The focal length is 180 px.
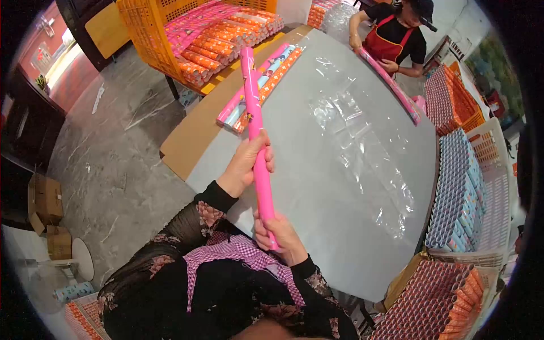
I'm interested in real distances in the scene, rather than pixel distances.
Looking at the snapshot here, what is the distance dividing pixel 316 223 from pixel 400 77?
2267 mm

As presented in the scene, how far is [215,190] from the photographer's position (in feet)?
1.169

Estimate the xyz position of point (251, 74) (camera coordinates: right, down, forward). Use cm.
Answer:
(-2.8, -20.9, 34.7)

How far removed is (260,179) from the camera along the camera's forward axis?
347 millimetres

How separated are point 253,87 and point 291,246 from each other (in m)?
0.356

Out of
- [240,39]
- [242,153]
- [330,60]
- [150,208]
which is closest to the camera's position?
[242,153]

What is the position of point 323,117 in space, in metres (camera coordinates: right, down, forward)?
(0.193, -0.168, 0.536)

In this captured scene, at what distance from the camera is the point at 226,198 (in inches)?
14.24

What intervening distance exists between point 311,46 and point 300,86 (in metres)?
0.271

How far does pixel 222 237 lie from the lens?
0.473 m

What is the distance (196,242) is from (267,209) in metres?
0.170

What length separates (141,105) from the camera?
3.264 feet

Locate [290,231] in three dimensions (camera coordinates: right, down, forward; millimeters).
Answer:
(57, 137, 360)

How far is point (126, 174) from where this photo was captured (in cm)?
89.7

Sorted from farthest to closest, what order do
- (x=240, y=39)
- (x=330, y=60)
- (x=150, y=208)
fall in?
(x=150, y=208) → (x=330, y=60) → (x=240, y=39)

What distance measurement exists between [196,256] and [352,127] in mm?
581

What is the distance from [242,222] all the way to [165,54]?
2.055ft

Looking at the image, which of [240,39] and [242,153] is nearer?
[242,153]

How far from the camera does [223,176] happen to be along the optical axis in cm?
34.8

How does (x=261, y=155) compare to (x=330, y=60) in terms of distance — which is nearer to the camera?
(x=261, y=155)

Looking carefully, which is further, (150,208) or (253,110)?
(150,208)

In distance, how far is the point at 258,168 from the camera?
0.347 meters

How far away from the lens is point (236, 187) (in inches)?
13.85
